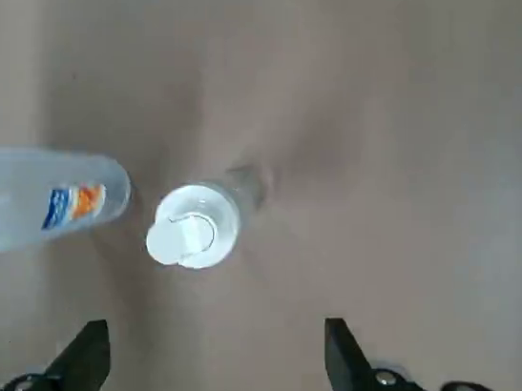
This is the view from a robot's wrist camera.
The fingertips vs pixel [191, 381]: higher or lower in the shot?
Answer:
higher
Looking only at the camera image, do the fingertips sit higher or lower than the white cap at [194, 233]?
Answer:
lower
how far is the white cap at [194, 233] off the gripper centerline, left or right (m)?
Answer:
left 0.02 m
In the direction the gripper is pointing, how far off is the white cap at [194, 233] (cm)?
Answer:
8 cm
